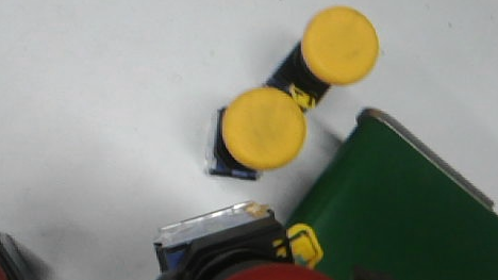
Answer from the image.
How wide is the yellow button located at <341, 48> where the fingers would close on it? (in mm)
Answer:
36
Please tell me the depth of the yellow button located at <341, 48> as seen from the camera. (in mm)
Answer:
245
